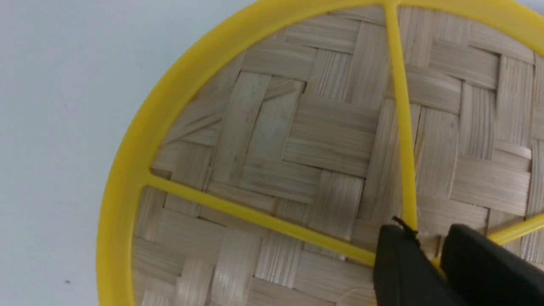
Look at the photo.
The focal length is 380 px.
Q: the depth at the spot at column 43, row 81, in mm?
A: 302 millimeters
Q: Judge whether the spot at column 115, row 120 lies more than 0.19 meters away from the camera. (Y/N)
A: Y
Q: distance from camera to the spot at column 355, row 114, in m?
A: 0.147 meters
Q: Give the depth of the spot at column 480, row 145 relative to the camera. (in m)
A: 0.144 meters
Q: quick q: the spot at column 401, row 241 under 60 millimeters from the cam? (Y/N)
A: N
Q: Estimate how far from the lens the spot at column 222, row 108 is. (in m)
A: 0.155 meters
